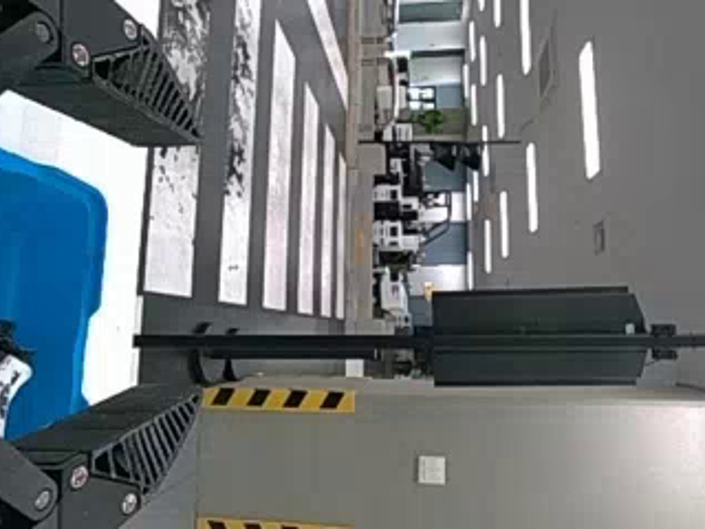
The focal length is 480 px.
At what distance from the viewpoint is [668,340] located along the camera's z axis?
1462 millimetres

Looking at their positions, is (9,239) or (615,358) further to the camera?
(615,358)

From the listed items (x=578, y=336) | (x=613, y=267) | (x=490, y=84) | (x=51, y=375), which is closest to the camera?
(x=51, y=375)

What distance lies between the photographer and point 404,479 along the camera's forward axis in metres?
2.24

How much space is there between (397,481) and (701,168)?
2.35 metres

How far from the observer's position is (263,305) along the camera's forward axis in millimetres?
3417

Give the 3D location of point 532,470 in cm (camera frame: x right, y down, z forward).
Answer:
(82.6, 94.9, 216.3)

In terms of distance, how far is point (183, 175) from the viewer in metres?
2.31

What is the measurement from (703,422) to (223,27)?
3195 millimetres

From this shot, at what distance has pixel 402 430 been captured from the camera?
2.27m

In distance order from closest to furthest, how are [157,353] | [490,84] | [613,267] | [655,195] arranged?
1. [157,353]
2. [655,195]
3. [613,267]
4. [490,84]

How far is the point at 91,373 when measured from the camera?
56.9 cm

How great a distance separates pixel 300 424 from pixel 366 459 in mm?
361

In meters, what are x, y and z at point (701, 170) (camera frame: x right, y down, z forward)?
(1.941, -0.522, 2.564)

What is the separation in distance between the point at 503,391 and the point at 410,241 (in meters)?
5.32

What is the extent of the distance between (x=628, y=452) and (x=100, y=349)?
2.30 metres

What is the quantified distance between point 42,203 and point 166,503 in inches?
79.94

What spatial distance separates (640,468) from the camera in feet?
6.87

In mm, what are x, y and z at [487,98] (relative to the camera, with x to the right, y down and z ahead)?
(1966, -2416, 6842)

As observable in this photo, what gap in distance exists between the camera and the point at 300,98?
14.760ft

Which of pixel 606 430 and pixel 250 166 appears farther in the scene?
pixel 250 166

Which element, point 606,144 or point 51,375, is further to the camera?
point 606,144

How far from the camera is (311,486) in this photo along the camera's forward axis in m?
2.30
